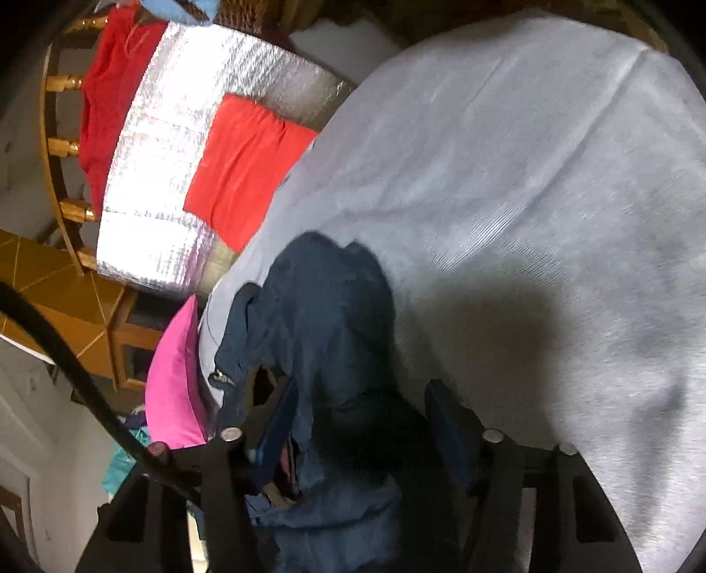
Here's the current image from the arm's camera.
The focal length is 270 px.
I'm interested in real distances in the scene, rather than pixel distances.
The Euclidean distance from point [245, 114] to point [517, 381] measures 80.5 cm.
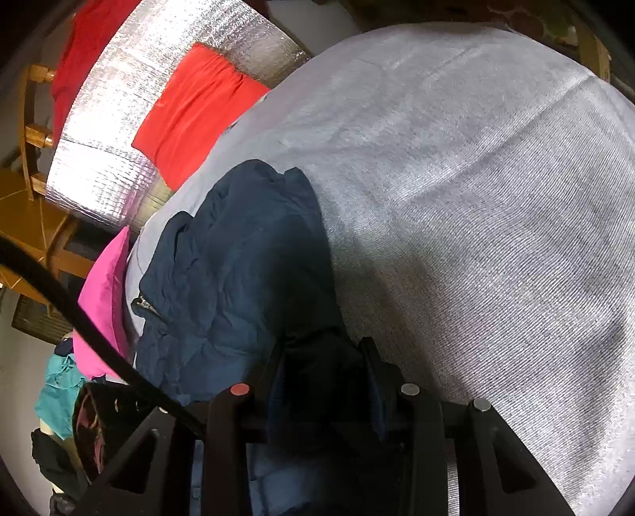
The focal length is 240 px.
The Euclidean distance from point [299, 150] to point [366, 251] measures 14.0 cm.
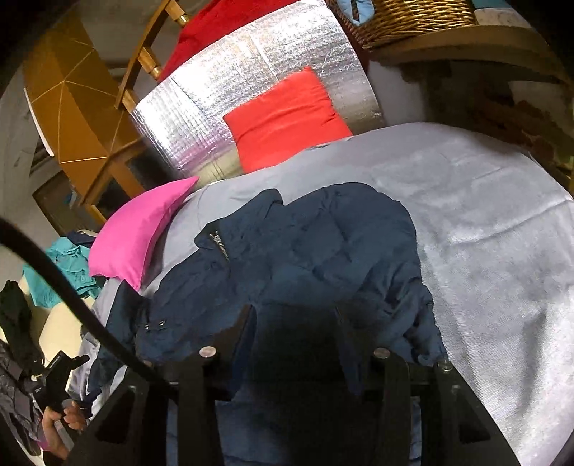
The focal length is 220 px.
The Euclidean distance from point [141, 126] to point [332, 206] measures 103.5 cm.
